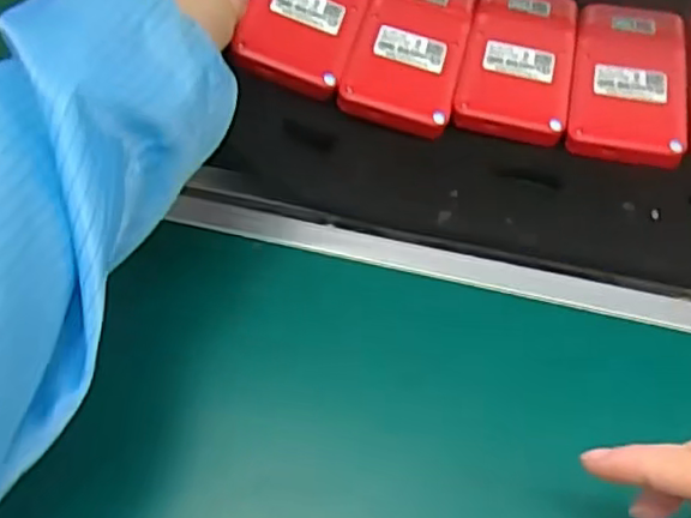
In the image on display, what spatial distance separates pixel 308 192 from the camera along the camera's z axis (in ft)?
1.380

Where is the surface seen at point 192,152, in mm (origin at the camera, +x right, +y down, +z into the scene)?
(-66, -46, 342)

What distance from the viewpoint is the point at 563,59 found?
454 mm

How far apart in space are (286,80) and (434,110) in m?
0.081

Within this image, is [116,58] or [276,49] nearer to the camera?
[116,58]

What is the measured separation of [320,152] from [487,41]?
12.4 centimetres

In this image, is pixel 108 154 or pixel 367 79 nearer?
pixel 108 154

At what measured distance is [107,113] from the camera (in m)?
0.302

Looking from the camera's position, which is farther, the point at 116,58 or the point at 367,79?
the point at 367,79

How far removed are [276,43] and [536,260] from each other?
0.181 meters

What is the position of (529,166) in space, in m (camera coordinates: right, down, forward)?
(0.101, -0.051, 0.429)

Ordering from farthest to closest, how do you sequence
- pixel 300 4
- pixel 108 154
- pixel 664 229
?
pixel 300 4 → pixel 664 229 → pixel 108 154

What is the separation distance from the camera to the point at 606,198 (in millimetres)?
410

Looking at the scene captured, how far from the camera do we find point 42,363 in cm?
26.9

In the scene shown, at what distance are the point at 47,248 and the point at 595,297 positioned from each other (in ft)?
0.835

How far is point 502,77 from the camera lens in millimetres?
442

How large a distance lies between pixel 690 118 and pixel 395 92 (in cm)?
16.1

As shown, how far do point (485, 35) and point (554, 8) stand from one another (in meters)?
0.054

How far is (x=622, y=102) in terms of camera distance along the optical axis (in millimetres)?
432

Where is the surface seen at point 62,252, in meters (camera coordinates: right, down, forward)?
(-0.099, -0.002, 0.279)

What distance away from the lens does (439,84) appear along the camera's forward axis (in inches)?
17.13

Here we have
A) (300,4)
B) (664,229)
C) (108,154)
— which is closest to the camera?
(108,154)

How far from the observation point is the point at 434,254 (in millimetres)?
408
